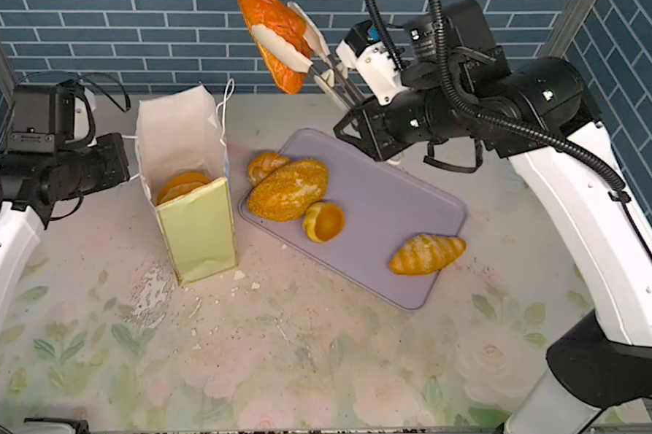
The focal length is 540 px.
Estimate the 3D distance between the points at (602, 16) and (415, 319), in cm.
68.5
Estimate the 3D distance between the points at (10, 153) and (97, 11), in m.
0.62
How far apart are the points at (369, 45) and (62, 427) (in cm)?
57.0
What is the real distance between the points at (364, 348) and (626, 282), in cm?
51.7
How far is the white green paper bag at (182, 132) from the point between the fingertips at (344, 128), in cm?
34.4
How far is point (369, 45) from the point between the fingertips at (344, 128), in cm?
13.5
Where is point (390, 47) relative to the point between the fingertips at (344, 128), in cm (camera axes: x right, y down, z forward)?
3.1, -8.3, -10.9
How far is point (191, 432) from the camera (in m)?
0.82
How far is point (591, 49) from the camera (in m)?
1.07
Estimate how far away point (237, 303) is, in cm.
92.5
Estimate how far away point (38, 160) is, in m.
0.53
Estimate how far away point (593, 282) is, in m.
0.45
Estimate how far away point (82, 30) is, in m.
1.15
